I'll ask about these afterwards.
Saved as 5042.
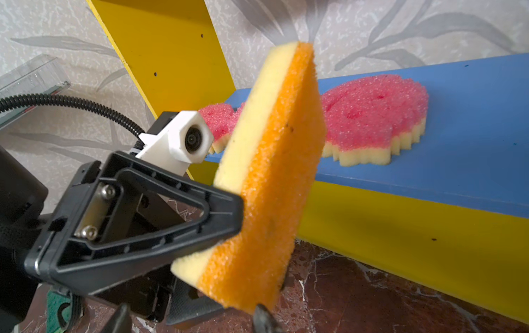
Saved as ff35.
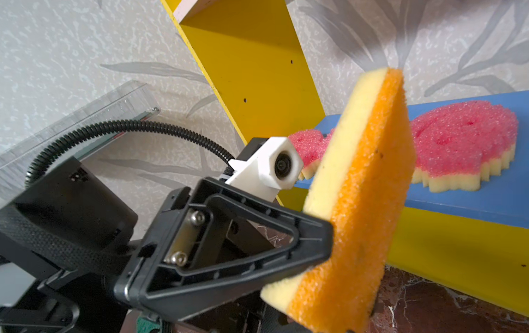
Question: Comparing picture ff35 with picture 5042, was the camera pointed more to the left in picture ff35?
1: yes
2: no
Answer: 1

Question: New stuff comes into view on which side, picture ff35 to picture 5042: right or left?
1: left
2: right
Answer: 2

